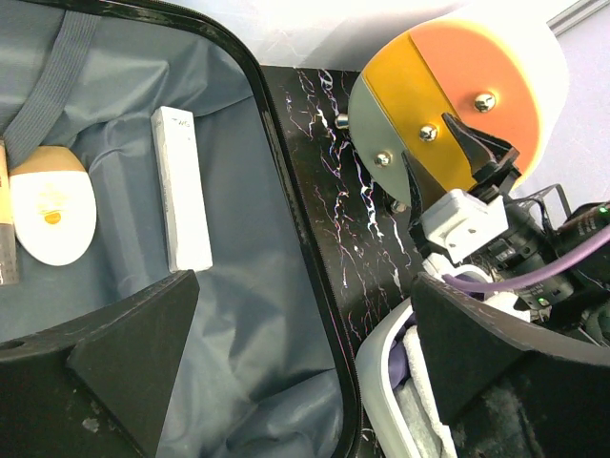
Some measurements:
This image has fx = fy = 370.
> For a person facing the camera, which one is on their right, the beige tube seen at [10, 274] or the small metal knob seen at [486, 100]?
(1) the beige tube
(2) the small metal knob
(1) the beige tube
> Were this image turned on its side counterclockwise, would the beige tube seen at [10, 274] be shown above or below the small metal knob seen at [486, 100]?
(1) above
(2) below
(2) below
